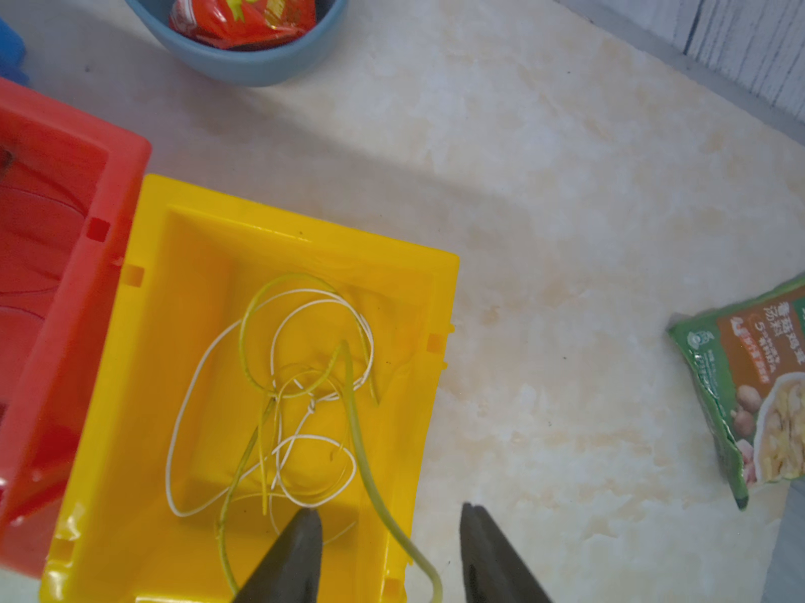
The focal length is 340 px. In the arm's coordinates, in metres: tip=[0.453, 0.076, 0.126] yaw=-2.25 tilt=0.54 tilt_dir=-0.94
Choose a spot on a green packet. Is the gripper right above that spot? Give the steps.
Green packet: at (777, 390)
Where the gripper would land: (365, 423)
Error right in the picture ≈ 0.288 m
Error up in the picture ≈ 0.017 m
Picture right, in the arm's axes = (cos(yaw), sin(yaw)) = (cos(-2.25), sin(-2.25)) = (-0.628, -0.778)
Picture up, in the arm's axes = (-sin(yaw), cos(yaw)) = (0.778, -0.628)
Move = error right × picture right + error up × picture up = 0.288 × (-0.628, -0.778) + 0.017 × (0.778, -0.628) = (-0.168, -0.235) m
New position = tip + move = (0.453, 0.076) + (-0.168, -0.235) = (0.285, -0.159) m
Length of the move = √((-0.168)² + (-0.235)²) = 0.289 m
Lined up (within 0.02 m)? 0.289 ≥ 0.02, so no
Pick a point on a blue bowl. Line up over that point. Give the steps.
Blue bowl: at (239, 69)
Where the gripper would land: (365, 423)
Error right in the picture ≈ -0.067 m
Error up in the picture ≈ 0.167 m
Picture right, in the arm's axes = (cos(yaw), sin(yaw)) = (cos(-2.25), sin(-2.25)) = (-0.628, -0.778)
Picture up, in the arm's axes = (-sin(yaw), cos(yaw)) = (0.778, -0.628)
Move = error right × picture right + error up × picture up = -0.067 × (-0.628, -0.778) + 0.167 × (0.778, -0.628) = (0.172, -0.053) m
New position = tip + move = (0.453, 0.076) + (0.172, -0.053) = (0.625, 0.023) m
Length of the move = √(0.172² + (-0.053)²) = 0.180 m
Lined up before moving (within 0.02 m)? 0.180 ≥ 0.02, so no
